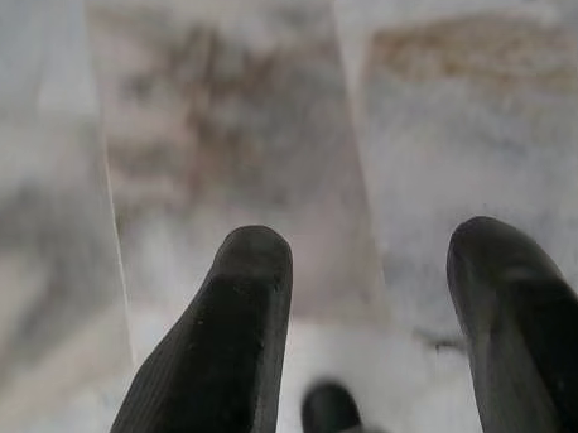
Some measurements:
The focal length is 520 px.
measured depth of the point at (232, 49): 69 centimeters
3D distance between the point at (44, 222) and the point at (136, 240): 12 centimeters
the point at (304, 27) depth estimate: 69 centimeters
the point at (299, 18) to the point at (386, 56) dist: 13 centimeters
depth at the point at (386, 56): 68 centimeters
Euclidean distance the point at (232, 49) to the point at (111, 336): 40 centimeters
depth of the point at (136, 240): 67 centimeters
